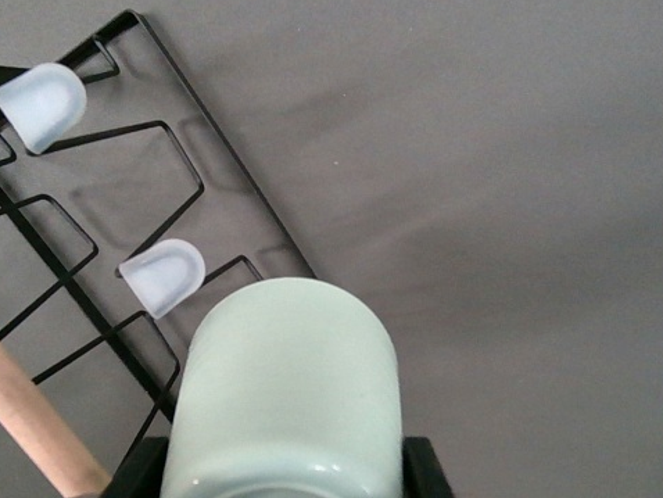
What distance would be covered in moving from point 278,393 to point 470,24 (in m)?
0.247

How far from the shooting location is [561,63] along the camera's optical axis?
0.305m

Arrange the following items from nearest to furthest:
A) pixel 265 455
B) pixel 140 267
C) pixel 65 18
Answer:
pixel 265 455 < pixel 140 267 < pixel 65 18

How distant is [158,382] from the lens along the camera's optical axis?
344 mm

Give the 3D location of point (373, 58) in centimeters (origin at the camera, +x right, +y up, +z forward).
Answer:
(2.3, 10.4, 30.1)

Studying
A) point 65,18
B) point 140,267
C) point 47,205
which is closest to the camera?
point 140,267

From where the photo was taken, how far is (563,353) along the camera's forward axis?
1.146 feet

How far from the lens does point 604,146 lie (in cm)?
31.7

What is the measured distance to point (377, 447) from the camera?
124 mm

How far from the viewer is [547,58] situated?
0.997ft

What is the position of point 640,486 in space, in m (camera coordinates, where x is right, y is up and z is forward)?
(0.219, -0.168, 0.377)

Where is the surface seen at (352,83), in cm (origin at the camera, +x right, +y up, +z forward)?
(1.2, 9.1, 30.4)

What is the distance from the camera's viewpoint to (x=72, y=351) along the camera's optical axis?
0.337 m

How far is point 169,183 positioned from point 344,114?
0.109m

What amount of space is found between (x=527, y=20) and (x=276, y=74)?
13.9 cm

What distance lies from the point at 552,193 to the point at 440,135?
0.076 metres

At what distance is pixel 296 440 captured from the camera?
0.376 ft

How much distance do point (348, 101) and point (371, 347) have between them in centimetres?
18.4

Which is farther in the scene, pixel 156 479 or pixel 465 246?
pixel 465 246

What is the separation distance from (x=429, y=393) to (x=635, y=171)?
0.183 metres

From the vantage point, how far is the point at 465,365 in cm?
35.0

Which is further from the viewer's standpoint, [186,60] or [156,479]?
[186,60]

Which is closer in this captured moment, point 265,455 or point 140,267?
point 265,455
